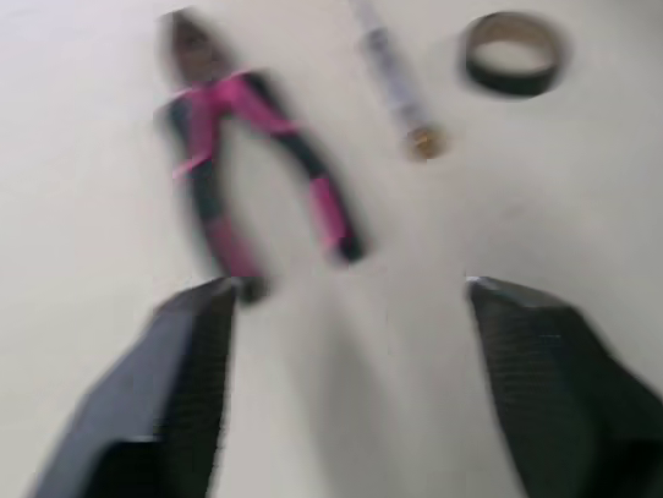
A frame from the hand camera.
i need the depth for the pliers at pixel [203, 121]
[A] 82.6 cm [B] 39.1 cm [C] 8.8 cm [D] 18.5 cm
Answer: [D] 18.5 cm
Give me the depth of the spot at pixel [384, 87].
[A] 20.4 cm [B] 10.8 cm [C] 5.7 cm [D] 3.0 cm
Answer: [A] 20.4 cm
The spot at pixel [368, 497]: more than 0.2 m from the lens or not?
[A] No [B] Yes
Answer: [A] No
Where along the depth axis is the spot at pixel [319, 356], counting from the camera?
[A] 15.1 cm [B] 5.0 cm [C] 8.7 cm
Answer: [A] 15.1 cm
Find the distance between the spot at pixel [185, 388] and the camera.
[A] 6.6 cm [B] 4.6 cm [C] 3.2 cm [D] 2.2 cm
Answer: [A] 6.6 cm
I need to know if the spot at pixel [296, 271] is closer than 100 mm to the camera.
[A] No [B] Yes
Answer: [A] No
